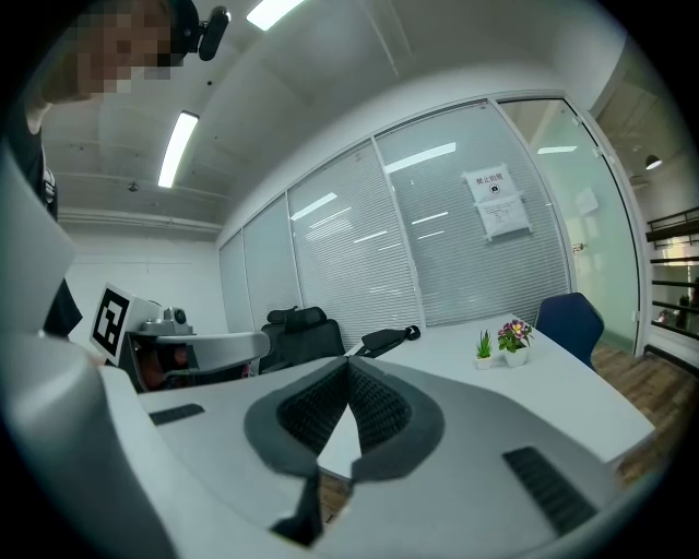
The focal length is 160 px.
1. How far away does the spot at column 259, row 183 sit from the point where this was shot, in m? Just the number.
1.969
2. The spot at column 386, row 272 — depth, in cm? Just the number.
117.6
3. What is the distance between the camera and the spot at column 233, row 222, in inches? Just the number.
92.6
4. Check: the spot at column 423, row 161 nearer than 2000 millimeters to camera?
yes
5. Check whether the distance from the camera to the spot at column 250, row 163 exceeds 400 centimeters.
no
